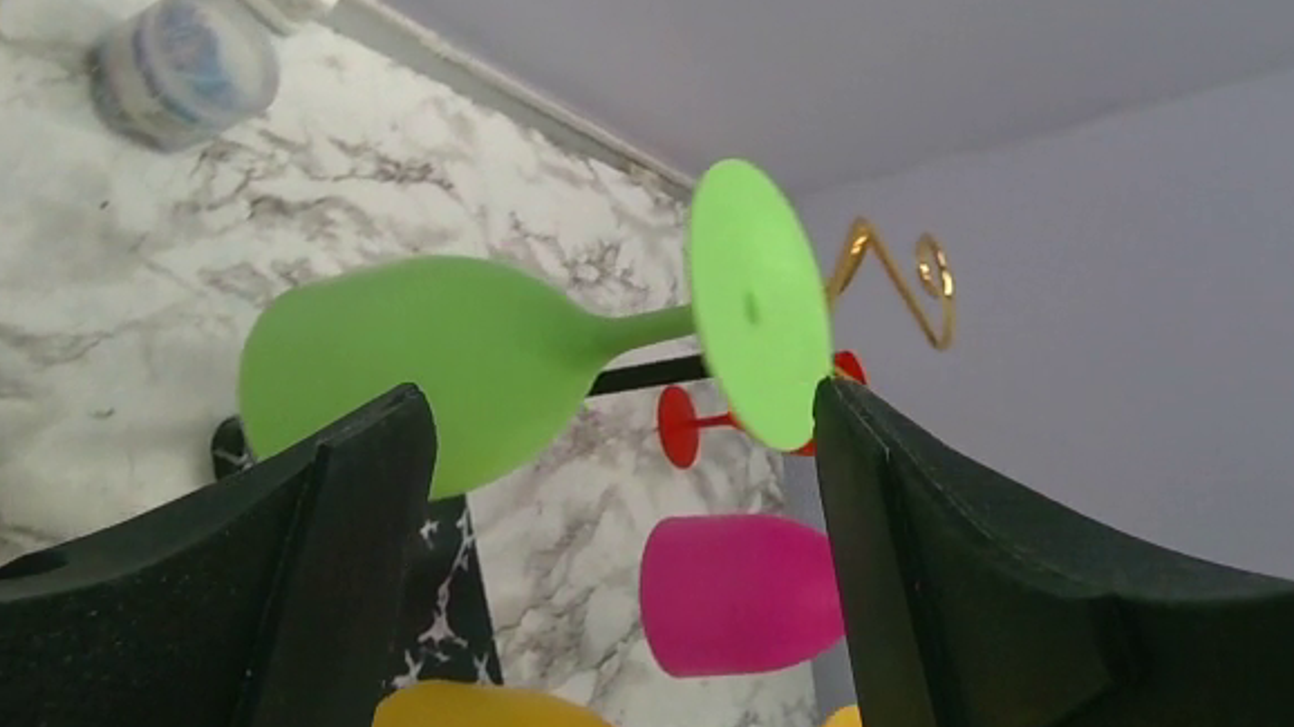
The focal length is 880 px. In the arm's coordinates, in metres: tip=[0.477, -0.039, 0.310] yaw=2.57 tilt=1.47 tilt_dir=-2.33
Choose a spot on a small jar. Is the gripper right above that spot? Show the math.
Small jar: at (186, 70)
Where the gripper would land: left of the image
Offset right in the image ≈ 0.024 m
Offset up in the image ≈ 0.198 m
Image right, in the arm's axes = (cos(yaw), sin(yaw)) = (cos(2.57), sin(2.57)) = (-0.841, 0.541)
Image up, in the arm's axes = (-sin(yaw), cos(yaw)) = (-0.541, -0.841)
Move = offset right × image right + offset up × image up = 0.024 × (-0.841, 0.541) + 0.198 × (-0.541, -0.841) = (-0.127, -0.154) m
Goal = tip + move = (0.477, -0.039) + (-0.127, -0.154) = (0.350, -0.193) m
Distance to move = √((-0.127)² + (-0.154)²) = 0.200 m
Lined up (within 0.02 m)? 0.200 ≥ 0.02, so no
